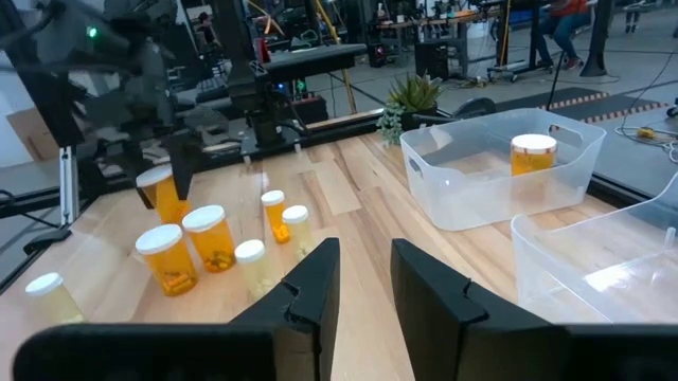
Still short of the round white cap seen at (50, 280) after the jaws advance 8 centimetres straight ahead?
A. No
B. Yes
B. Yes
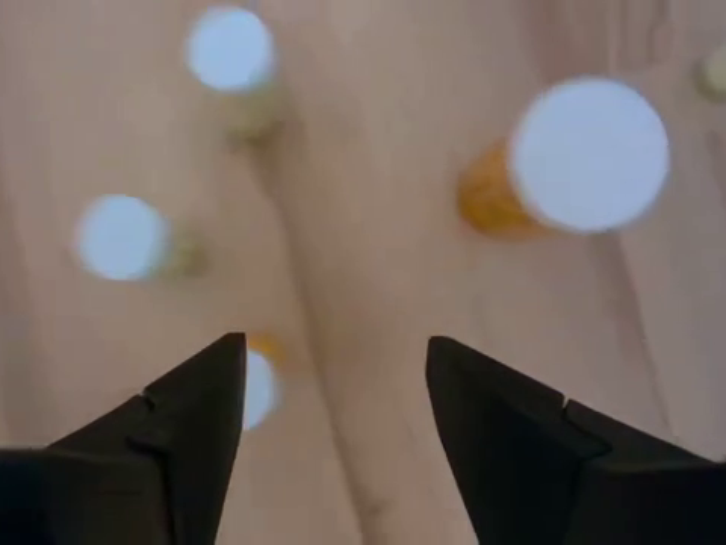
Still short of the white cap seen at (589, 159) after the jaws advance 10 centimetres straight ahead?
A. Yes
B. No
B. No
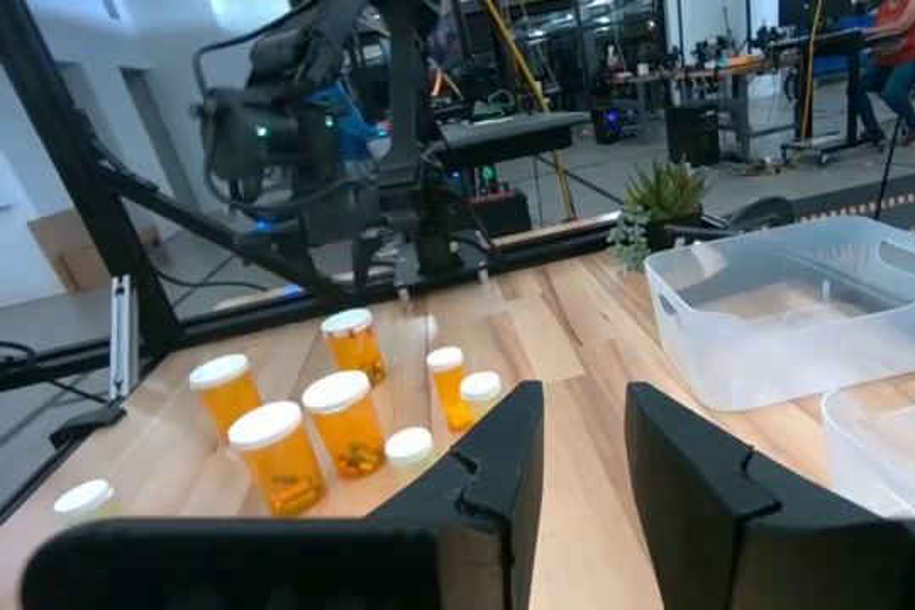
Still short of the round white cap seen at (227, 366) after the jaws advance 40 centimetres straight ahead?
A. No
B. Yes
A. No
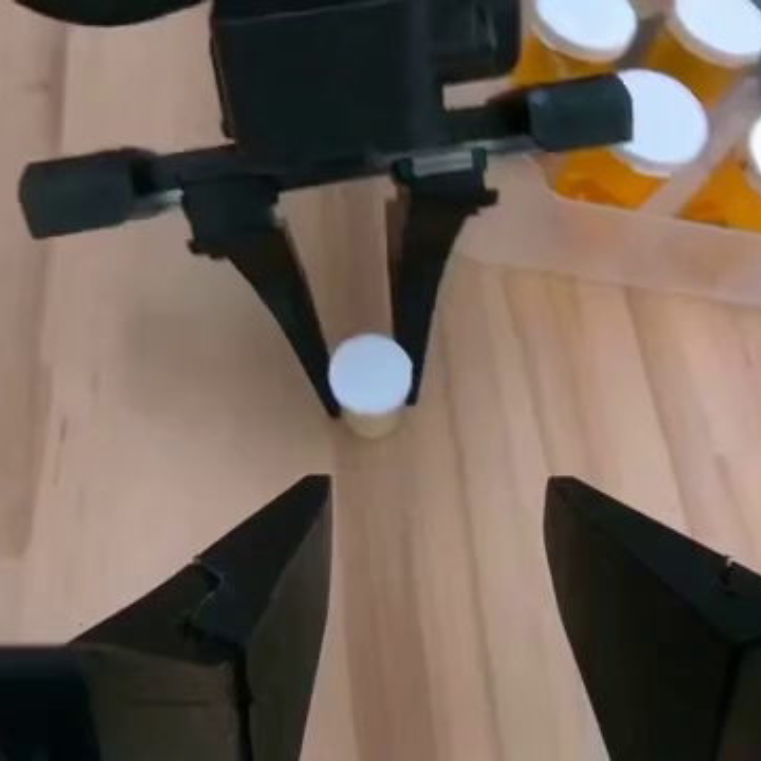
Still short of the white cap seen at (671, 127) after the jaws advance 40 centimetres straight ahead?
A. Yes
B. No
B. No
